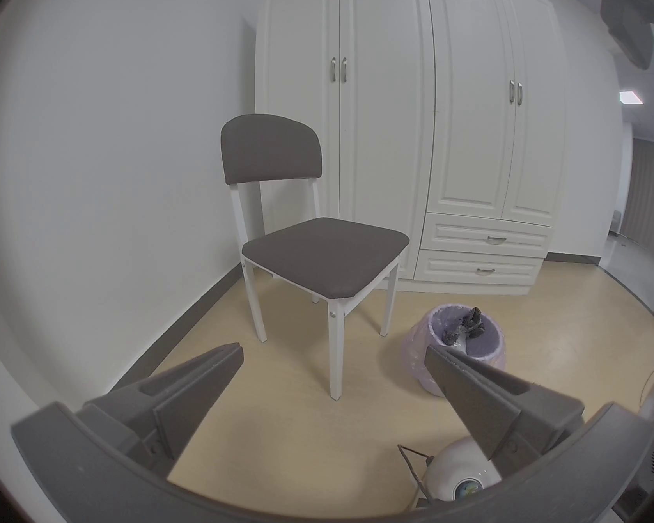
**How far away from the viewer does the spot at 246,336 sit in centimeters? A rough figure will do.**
About 79 centimeters

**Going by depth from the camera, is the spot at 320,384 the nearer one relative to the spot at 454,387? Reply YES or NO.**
NO

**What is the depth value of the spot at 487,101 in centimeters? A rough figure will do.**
About 55 centimeters

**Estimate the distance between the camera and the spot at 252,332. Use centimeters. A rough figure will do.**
About 82 centimeters

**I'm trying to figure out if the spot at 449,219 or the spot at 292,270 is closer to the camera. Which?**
The spot at 292,270

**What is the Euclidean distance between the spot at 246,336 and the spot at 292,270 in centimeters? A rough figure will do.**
About 55 centimeters

